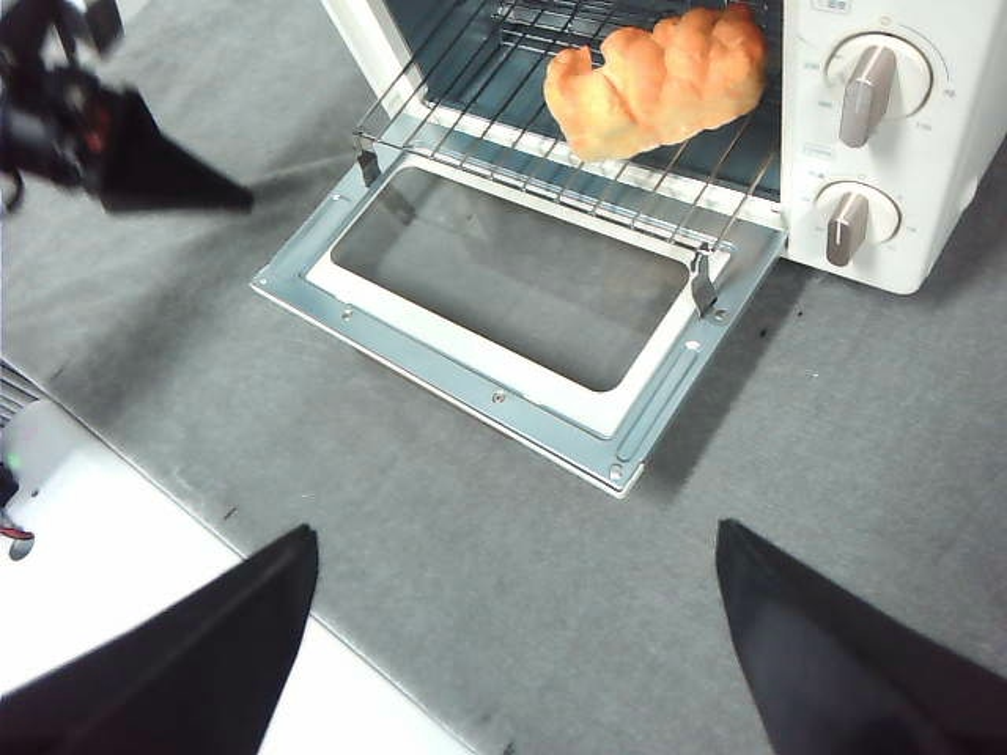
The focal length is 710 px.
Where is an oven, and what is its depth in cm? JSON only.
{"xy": [881, 142], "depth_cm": 28.0}
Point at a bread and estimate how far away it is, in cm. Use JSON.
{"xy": [660, 81], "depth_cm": 33.6}
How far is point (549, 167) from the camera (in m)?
0.448
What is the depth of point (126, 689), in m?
0.074
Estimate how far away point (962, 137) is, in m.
0.262
